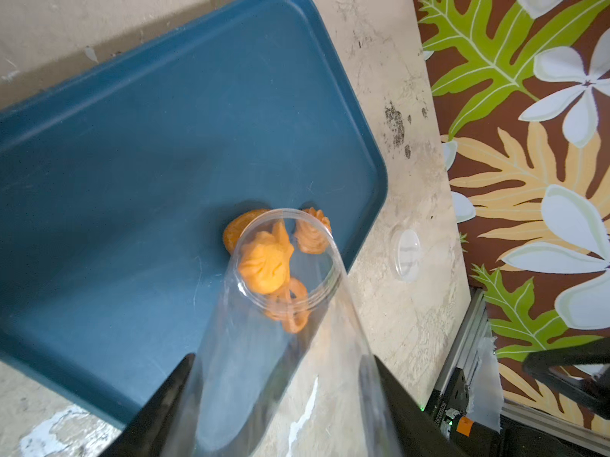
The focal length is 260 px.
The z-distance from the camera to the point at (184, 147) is sixteen centimetres.
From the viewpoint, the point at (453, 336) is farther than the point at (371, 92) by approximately sixteen centimetres.
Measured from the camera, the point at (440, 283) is forty-five centimetres away.
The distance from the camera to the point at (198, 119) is sixteen centimetres.
